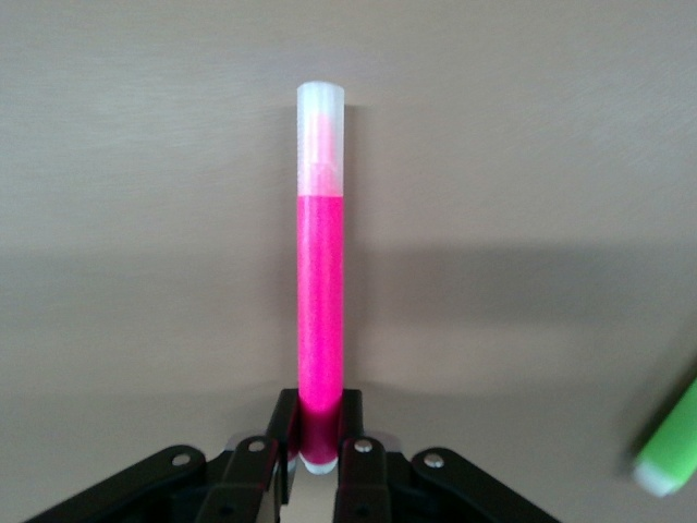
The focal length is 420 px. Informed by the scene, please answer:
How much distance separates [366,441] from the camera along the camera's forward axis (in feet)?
0.391

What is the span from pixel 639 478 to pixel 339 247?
0.158 meters

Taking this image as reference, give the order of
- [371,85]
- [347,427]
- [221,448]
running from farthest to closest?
[221,448]
[371,85]
[347,427]

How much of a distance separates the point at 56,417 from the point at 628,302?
0.238 m

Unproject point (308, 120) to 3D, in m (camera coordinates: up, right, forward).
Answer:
(0.046, -0.014, 0.135)

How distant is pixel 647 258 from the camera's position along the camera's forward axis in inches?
6.22

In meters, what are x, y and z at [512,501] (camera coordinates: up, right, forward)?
(-0.054, 0.037, 0.095)

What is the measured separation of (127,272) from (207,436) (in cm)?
7.5

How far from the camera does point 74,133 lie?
15.8 centimetres

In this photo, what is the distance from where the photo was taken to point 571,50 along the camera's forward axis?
0.483ft

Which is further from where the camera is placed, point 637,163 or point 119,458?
point 119,458

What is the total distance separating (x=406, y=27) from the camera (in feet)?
0.485

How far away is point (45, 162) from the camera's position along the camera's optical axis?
0.525 feet

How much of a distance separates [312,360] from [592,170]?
12.2 cm

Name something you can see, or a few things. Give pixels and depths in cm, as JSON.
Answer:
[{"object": "green pen", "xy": [670, 451], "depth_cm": 16.0}]

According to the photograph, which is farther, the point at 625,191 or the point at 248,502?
the point at 625,191

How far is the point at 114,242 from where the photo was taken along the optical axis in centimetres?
16.4

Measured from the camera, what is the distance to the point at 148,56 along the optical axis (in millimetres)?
152
